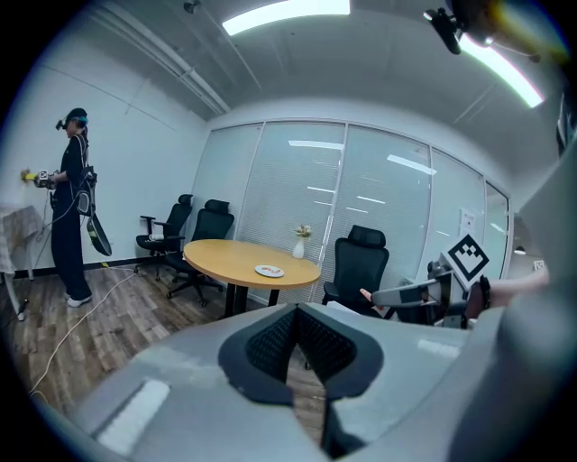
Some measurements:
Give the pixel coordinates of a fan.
Can't see any fan

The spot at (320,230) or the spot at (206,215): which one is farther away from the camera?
The spot at (206,215)

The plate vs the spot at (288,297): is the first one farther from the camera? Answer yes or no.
No

